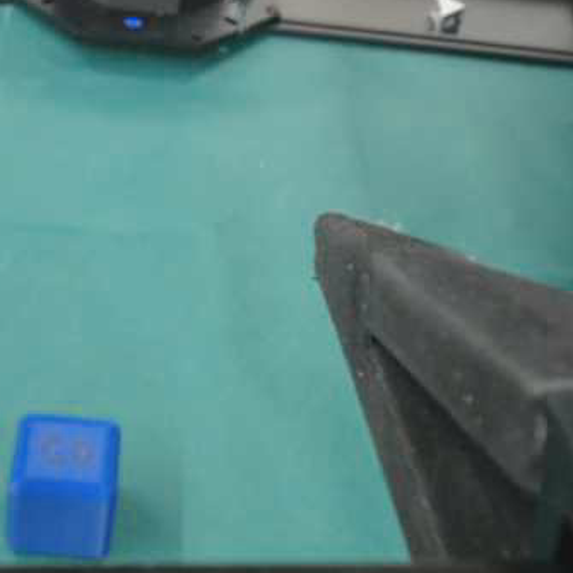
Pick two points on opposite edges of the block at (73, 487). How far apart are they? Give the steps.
Real size: about 3.7 cm
Opposite edges: (9, 483), (117, 490)
Size in pixels = sqrt((117 - 9)^2 + (490 - 483)^2) = 108 px
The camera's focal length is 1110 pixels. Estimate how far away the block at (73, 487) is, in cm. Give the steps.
Distance = focal length * real size / size in pixels = 1110 * 3.7 / 108 = 38.0 cm
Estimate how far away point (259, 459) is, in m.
0.45
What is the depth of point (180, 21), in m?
0.69
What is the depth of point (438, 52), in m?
0.73
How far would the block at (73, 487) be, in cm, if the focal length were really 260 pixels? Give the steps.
Distance = focal length * real size / size in pixels = 260 * 3.7 / 108 = 8.9 cm
